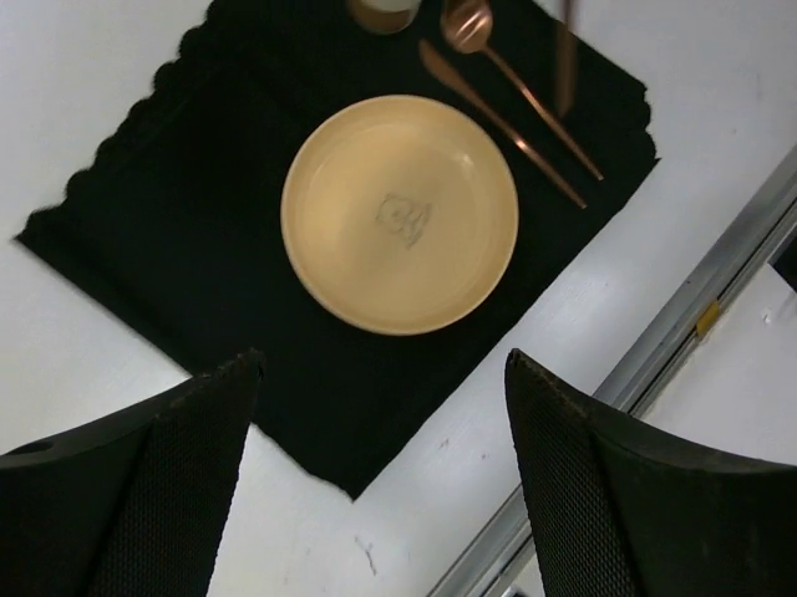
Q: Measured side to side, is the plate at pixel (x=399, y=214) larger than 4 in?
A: yes
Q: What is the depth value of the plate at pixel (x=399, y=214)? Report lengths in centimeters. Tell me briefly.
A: The camera is separated from the plate at pixel (x=399, y=214) by 43.4 cm.
